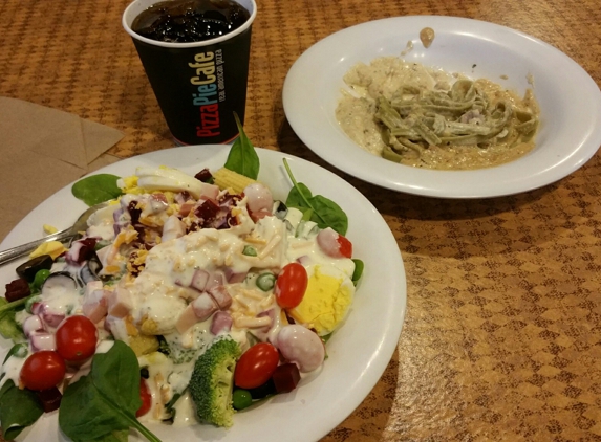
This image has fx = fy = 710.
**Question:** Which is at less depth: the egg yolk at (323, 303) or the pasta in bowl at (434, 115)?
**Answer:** the egg yolk

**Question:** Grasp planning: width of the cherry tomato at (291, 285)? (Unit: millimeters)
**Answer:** roughly 17 millimeters

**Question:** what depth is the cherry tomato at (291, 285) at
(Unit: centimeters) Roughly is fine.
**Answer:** roughly 38 centimeters

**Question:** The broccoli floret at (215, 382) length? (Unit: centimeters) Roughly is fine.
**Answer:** roughly 4 centimeters

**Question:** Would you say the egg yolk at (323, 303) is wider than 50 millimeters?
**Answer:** no

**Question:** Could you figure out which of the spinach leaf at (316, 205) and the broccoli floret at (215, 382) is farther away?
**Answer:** the spinach leaf

